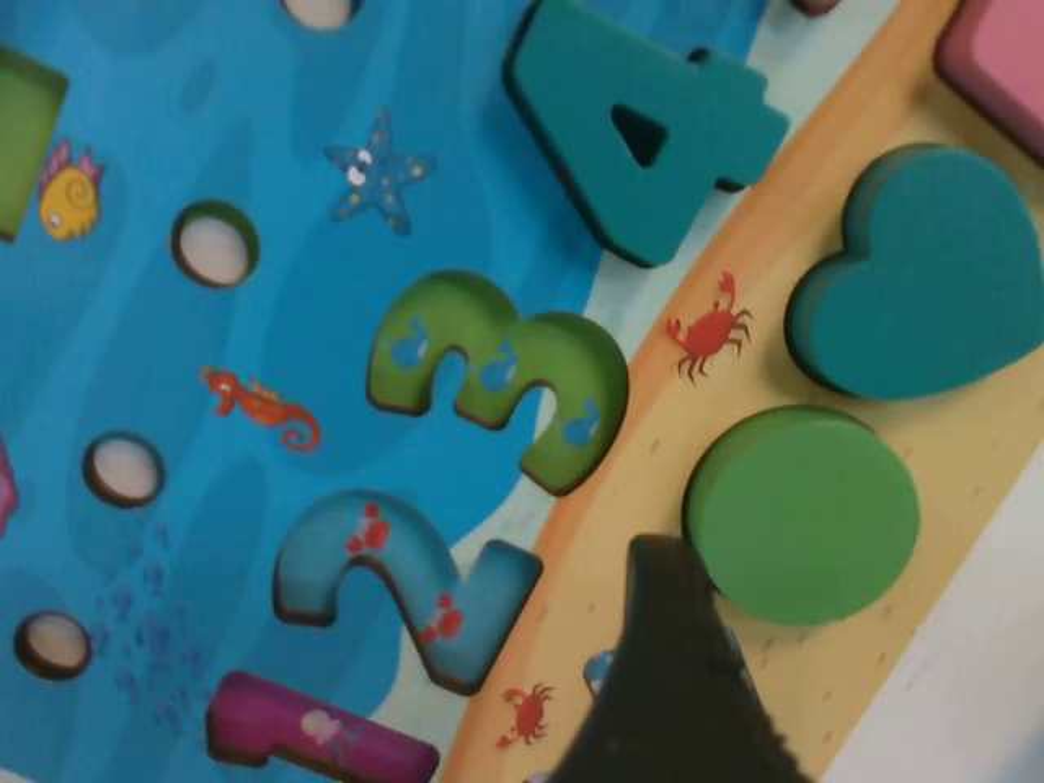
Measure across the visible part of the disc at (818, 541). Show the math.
Actual span ~ 3.6 cm
Edge pixels: (750, 418), (857, 611)
Span in pixels = sqrt((857 - 750)**2 + (611 - 418)**2) = 221 px
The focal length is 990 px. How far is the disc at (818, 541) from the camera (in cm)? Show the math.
Distance from the camera = focal length * actual span / span in pixels = 990 * 3.6 / 221 = 16.1 cm
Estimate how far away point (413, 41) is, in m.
0.144
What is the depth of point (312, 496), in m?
0.162
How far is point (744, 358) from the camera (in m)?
0.156
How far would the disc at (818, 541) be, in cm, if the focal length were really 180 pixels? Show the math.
Distance from the camera = focal length * actual span / span in pixels = 180 * 3.6 / 221 = 2.9 cm
